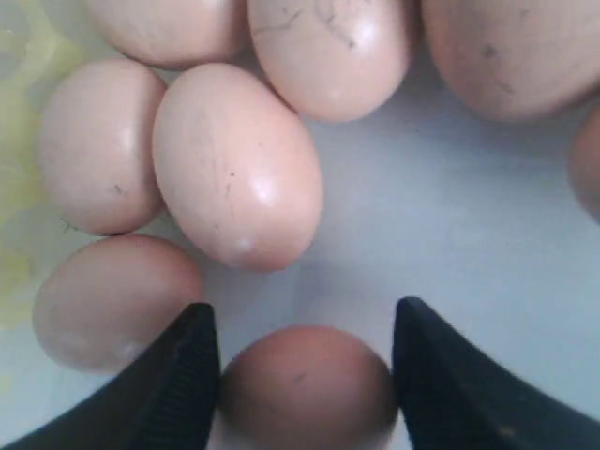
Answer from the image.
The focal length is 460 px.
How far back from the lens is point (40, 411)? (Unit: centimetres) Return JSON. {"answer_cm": 20.9}
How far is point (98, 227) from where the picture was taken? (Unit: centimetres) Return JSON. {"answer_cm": 14.3}
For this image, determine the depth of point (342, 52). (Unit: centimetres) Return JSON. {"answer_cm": 9.8}
